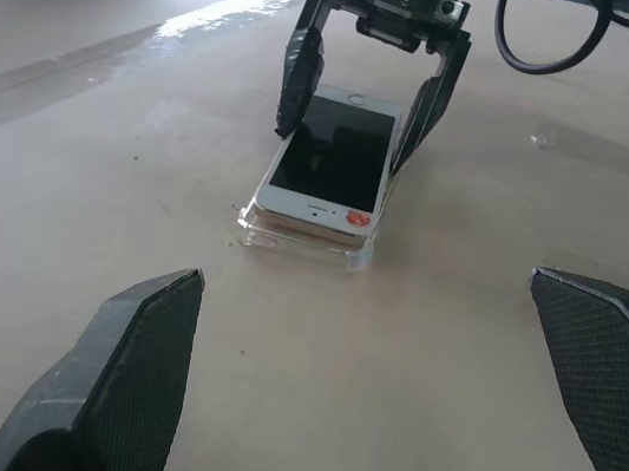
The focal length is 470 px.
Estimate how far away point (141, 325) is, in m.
0.071
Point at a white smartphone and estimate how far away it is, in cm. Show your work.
Position in the image: (326, 180)
Endpoints: (281, 148), (388, 178)
Span in the image = √((388 − 281)² + (178 − 148)²) = 111 px
True span ≈ 5.5 cm
Depth = focal length × true span ÷ span in the image = 470 × 5.5 ÷ 111 = 23.3 cm
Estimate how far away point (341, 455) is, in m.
0.132
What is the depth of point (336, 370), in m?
0.154
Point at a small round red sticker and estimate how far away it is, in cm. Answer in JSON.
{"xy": [360, 220], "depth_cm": 20.5}
